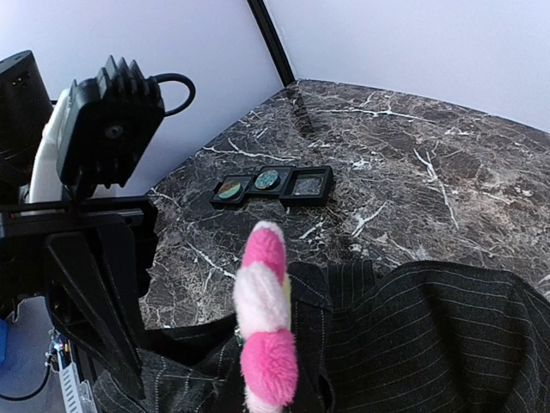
Note to self: check how much farther pixel (55, 334) is from the camera than pixel (510, 170). In millimeters, please.

108 mm.

How far would I have to move to get from pixel (131, 69) to pixel (419, 220) in a straight line? In millimeters, please.

351 mm.

From the camera, how far is pixel (394, 108)? In millimeters, please.

522 mm.

